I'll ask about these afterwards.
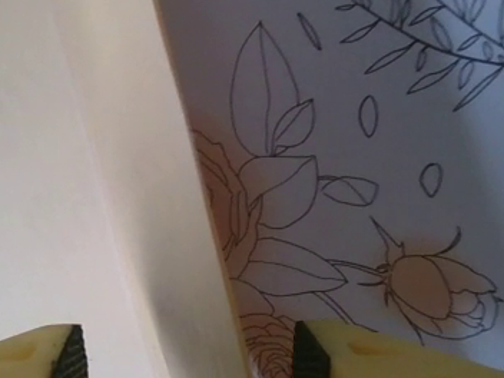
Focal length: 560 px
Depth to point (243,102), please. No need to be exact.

11 cm.

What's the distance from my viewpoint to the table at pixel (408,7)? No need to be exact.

10 cm.

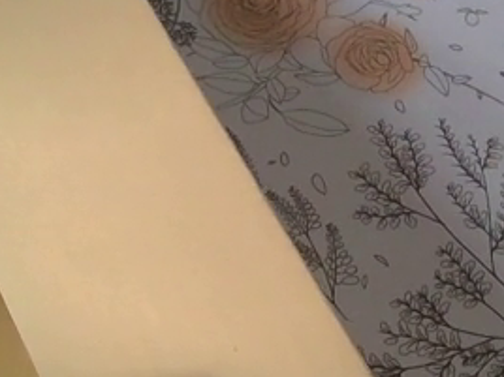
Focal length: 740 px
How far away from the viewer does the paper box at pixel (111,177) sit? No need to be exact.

11 cm.

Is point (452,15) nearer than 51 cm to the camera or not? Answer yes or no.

Yes.

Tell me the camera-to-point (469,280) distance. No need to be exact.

20 cm.

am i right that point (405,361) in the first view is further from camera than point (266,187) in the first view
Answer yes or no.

No.

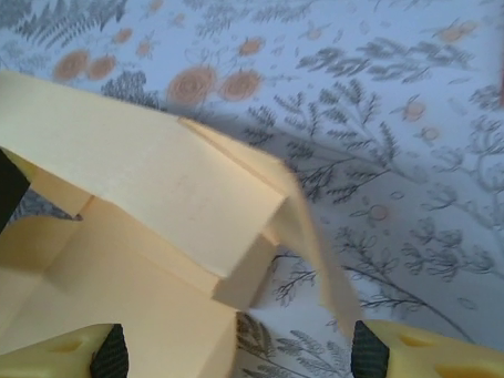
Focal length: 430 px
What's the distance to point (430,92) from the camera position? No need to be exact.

25 cm.

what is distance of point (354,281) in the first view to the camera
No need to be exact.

11 cm.

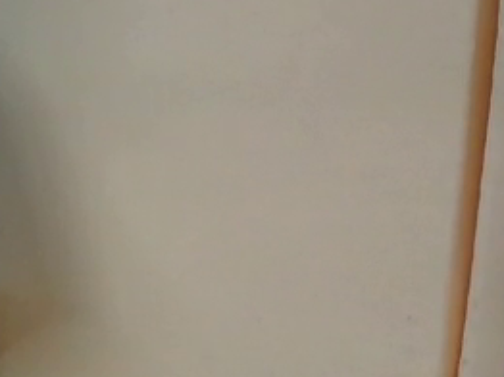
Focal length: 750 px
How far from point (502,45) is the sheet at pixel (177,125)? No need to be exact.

5 cm.

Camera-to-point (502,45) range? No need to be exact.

10 cm.

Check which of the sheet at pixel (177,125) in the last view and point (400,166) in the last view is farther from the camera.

The sheet at pixel (177,125) in the last view.

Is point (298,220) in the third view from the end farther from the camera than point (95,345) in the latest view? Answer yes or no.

Yes.

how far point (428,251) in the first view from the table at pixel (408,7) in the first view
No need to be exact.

4 cm.

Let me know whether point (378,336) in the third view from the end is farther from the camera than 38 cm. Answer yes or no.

No.

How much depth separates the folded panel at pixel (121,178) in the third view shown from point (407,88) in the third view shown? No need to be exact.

12 cm.

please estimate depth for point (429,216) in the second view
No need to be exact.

21 cm.

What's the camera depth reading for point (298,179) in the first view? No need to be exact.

11 cm.

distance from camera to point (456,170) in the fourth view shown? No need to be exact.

10 cm.

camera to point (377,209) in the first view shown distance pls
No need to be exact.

11 cm.

